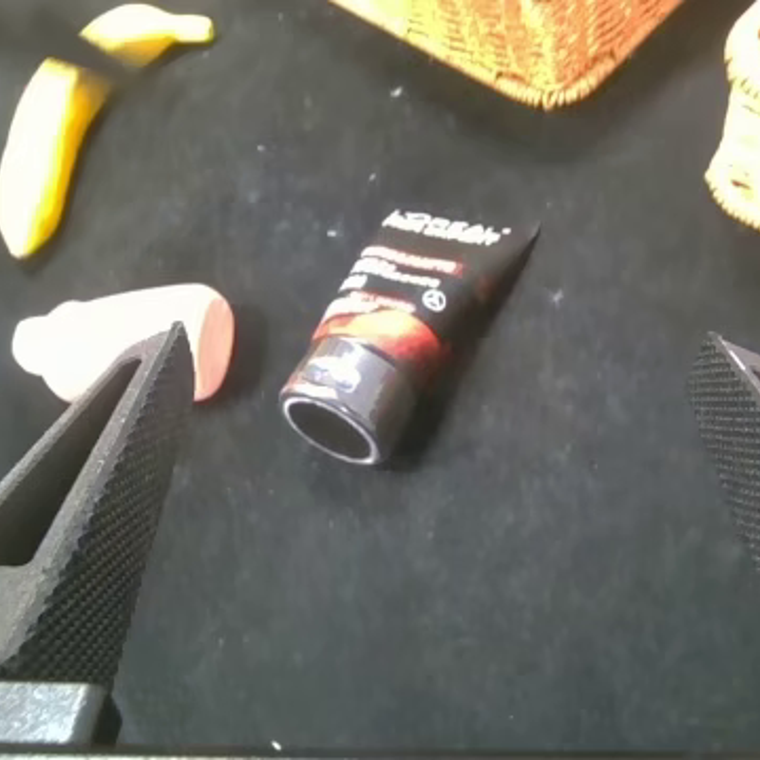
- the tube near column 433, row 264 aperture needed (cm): 5.4
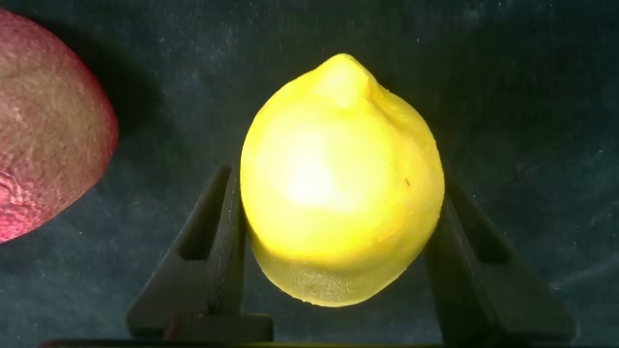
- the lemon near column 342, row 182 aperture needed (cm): 6.5
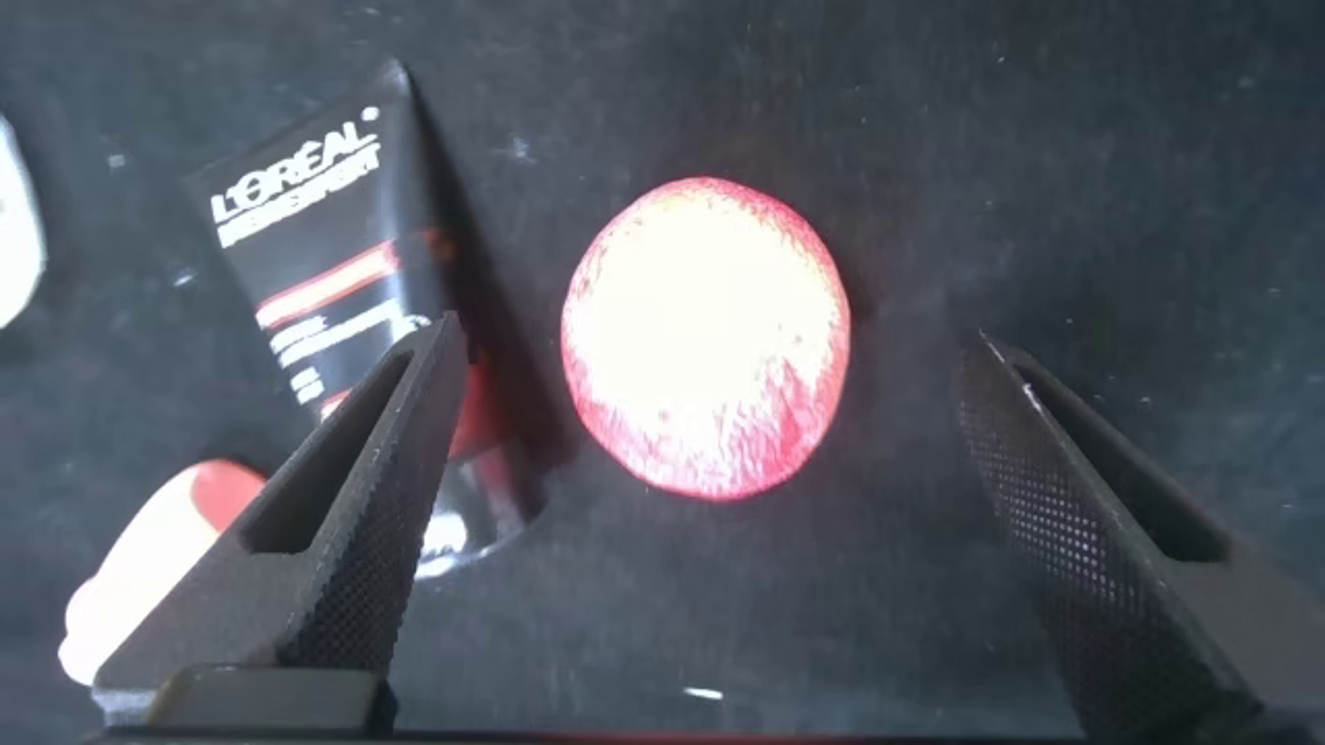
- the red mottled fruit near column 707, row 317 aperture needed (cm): 6.0
